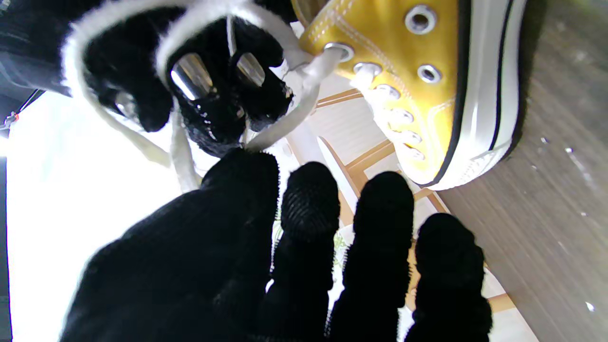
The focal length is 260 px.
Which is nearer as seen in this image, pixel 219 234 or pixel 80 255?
pixel 219 234

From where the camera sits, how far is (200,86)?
110mm

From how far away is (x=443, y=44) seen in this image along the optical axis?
81mm

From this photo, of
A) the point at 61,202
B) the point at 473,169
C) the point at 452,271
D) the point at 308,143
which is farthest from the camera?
the point at 61,202

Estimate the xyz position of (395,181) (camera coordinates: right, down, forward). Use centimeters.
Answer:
(3.9, -0.1, 10.2)

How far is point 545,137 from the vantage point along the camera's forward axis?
0.361 ft

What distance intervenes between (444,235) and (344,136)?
38.5cm

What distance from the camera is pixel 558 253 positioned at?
14.6 centimetres

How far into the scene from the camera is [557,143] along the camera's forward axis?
4.12 inches

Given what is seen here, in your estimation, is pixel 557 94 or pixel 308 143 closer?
pixel 557 94

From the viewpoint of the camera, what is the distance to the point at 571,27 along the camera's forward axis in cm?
7.5

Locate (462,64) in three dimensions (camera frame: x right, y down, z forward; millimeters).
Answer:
(57, -40, 87)

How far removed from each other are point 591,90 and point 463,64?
39 millimetres

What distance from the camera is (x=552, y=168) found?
115 millimetres

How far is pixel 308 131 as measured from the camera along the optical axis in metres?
0.49

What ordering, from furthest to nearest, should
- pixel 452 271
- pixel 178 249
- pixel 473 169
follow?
pixel 473 169 > pixel 452 271 > pixel 178 249

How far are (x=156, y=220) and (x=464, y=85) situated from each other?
11.0 cm

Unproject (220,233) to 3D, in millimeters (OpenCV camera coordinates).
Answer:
(-20, 13, 69)

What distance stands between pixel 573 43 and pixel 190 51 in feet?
0.44

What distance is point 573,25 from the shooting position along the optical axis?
75 mm

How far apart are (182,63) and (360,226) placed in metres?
0.10

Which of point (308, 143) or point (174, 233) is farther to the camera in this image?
point (308, 143)

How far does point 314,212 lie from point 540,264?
185 millimetres
